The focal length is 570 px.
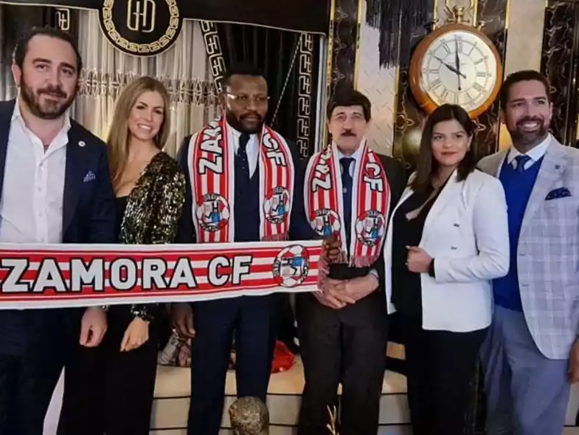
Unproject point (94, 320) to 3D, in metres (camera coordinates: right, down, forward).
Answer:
(-0.70, 0.37, 2.05)

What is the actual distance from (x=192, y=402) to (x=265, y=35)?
8.01ft

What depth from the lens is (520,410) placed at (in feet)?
7.23

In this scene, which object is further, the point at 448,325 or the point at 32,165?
the point at 448,325

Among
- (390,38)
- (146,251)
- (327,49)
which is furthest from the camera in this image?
(327,49)

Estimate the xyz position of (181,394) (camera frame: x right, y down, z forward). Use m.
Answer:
(-0.49, 0.81, 2.63)

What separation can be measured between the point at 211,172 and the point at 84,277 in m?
0.61

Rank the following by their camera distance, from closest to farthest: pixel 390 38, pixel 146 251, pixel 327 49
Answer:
pixel 390 38, pixel 146 251, pixel 327 49

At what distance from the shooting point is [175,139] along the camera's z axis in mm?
3751

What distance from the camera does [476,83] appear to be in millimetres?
3799

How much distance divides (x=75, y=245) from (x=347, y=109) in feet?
3.80

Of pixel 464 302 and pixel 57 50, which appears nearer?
pixel 57 50

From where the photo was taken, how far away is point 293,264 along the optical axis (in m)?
2.25

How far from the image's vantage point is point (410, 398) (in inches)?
96.9

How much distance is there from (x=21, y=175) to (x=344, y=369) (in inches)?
57.8

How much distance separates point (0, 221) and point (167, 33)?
2.12 meters

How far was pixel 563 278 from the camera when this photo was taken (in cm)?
211

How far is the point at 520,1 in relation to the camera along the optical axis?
160 inches

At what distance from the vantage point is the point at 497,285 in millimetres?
2278

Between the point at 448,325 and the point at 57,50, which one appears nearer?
the point at 57,50

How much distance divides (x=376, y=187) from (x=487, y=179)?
0.43 metres

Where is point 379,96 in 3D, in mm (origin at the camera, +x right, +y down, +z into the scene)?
(608, -821, 3899)

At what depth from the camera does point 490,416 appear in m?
2.38
